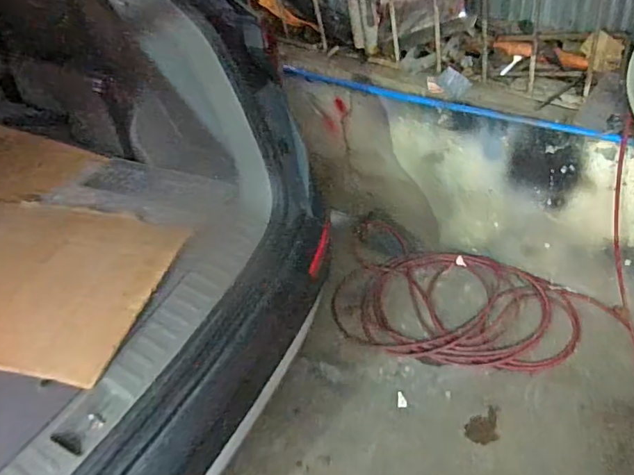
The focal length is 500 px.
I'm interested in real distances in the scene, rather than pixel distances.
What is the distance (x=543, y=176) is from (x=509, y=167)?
0.367 ft

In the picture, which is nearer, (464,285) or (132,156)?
(132,156)

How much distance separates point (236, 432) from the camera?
128.3 cm

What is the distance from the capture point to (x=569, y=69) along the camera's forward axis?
1.334 metres

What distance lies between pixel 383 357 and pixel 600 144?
1.015 meters

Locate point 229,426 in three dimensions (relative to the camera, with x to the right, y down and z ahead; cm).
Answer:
(-18.3, 42.4, 126.2)

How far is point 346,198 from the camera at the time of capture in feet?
7.002

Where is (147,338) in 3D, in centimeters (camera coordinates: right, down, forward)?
(-34.2, 20.4, 117.7)

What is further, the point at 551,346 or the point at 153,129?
the point at 551,346

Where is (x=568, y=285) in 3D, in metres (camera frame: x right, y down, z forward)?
(0.923, 0.179, 1.720)

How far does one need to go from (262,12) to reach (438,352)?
4.646ft

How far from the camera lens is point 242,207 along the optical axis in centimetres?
135.9

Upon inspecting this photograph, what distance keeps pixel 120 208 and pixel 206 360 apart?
626 mm

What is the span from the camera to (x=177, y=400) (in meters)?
1.141

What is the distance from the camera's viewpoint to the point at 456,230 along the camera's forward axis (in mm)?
1890

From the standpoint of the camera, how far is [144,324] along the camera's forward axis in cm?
119.6

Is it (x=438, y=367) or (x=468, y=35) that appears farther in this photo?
(x=438, y=367)

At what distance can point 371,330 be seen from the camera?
186.5 centimetres

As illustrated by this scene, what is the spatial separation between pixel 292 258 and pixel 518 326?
0.882m

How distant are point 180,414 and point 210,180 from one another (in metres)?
0.598

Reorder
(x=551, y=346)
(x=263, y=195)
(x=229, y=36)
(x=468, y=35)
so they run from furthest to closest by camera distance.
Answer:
(x=551, y=346) > (x=468, y=35) > (x=263, y=195) > (x=229, y=36)

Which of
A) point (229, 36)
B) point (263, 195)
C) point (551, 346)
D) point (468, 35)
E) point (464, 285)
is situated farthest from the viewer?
point (464, 285)

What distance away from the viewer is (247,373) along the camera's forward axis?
128.3cm
